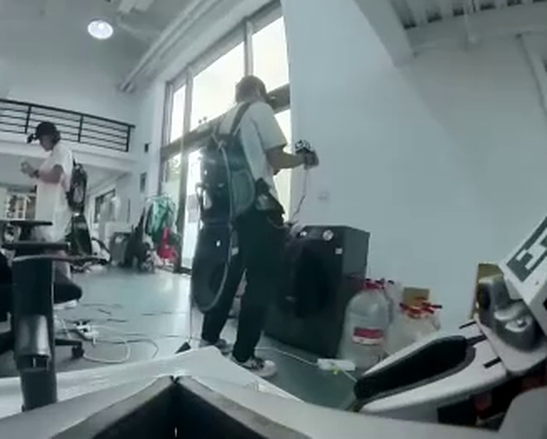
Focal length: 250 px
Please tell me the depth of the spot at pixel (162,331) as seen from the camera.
1.65 m
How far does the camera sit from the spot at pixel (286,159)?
1.47 m
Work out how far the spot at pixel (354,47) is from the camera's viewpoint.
2.75 m
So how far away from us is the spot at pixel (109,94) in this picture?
5.56 m
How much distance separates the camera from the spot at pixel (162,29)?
4.92 m
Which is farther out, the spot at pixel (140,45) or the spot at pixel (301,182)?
the spot at pixel (140,45)
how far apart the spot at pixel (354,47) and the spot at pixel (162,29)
4.66 m
